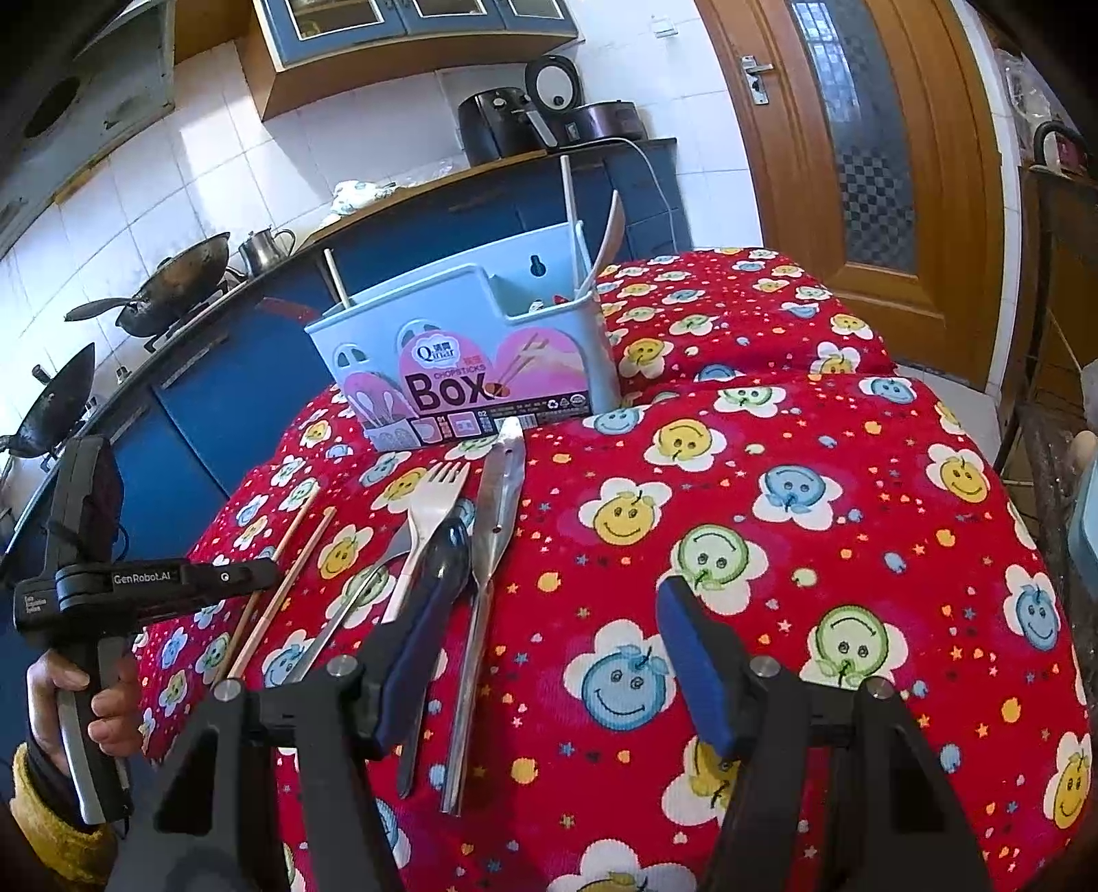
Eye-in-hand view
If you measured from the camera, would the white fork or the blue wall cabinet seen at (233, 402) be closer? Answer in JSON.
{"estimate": "white fork"}
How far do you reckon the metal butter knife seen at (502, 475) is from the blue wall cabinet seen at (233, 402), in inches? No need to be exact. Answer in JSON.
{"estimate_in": 26}
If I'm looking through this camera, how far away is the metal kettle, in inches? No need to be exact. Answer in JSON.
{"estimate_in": 31}
